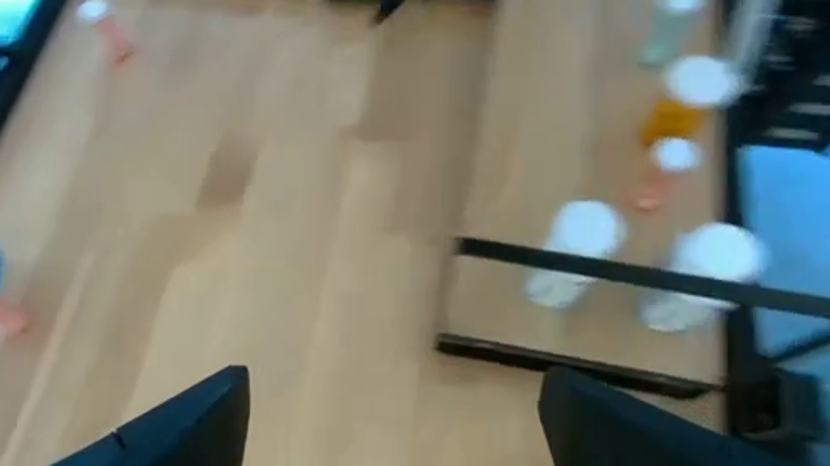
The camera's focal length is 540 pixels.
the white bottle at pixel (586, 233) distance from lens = 33.8 centimeters
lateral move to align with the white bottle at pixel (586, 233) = Right by 14.1 centimeters
